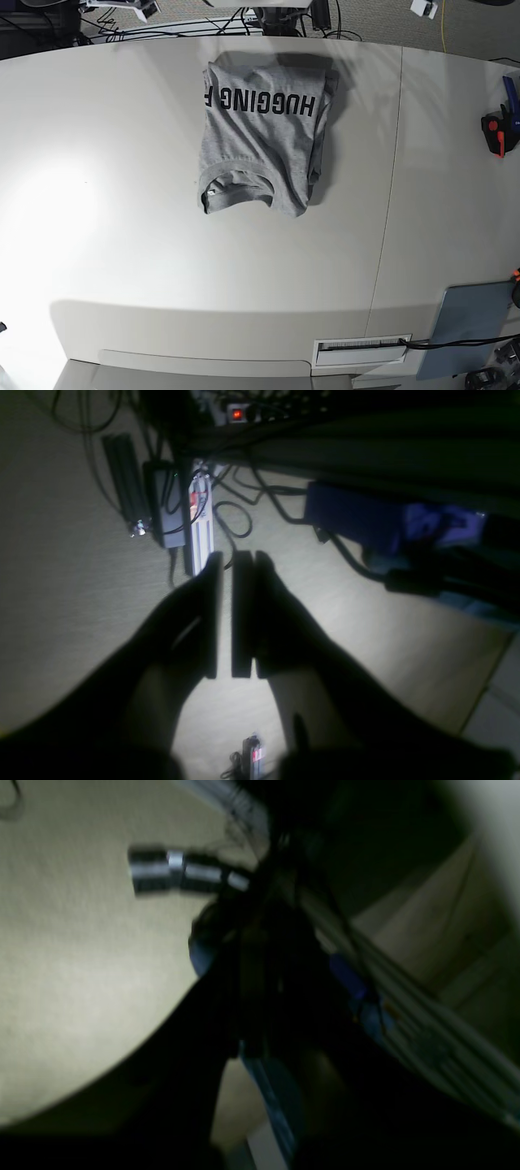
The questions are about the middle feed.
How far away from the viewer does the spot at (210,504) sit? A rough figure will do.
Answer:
Looks like 76 centimetres.
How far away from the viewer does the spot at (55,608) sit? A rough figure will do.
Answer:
Looks like 76 centimetres.
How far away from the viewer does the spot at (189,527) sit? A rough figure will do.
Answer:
Looks like 77 centimetres.
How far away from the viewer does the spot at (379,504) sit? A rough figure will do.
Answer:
Looks like 21 centimetres.
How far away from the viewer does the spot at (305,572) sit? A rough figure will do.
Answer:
Looks like 111 centimetres.
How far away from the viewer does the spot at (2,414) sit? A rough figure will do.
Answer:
Looks like 58 centimetres.
